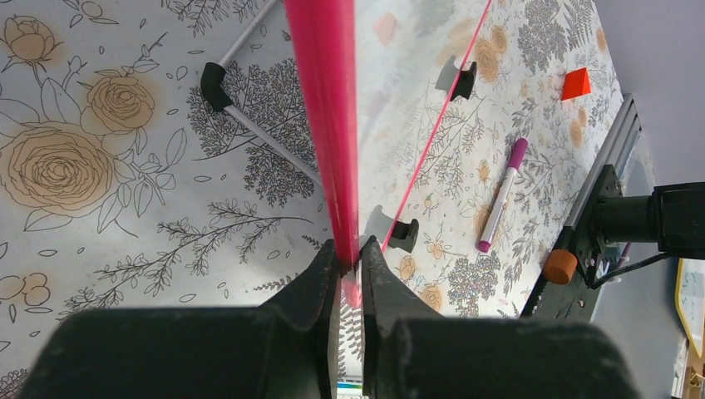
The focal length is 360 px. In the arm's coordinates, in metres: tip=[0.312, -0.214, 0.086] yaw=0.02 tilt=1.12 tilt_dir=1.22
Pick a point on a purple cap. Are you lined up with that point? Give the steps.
Purple cap: pixel (520, 145)
Going straight down, the gripper lands at: (271, 247)
Gap right in the picture ≈ 0.279 m
Gap up in the picture ≈ 0.107 m
Picture right, in the arm's axes = (cos(yaw), sin(yaw)) = (cos(0.02), sin(0.02)) = (1.000, 0.020)
Picture up, in the arm's axes = (-sin(yaw), cos(yaw)) = (-0.020, 1.000)
Move = gap right × picture right + gap up × picture up = 0.279 × (1.000, 0.020) + 0.107 × (-0.020, 1.000) = (0.277, 0.113) m
Target = tip + move = (0.312, -0.214) + (0.277, 0.113) = (0.589, -0.101) m
Distance to move = √(0.277² + 0.113²) = 0.299 m
Lined up (within 0.02 m)? 0.299 ≥ 0.02, so no
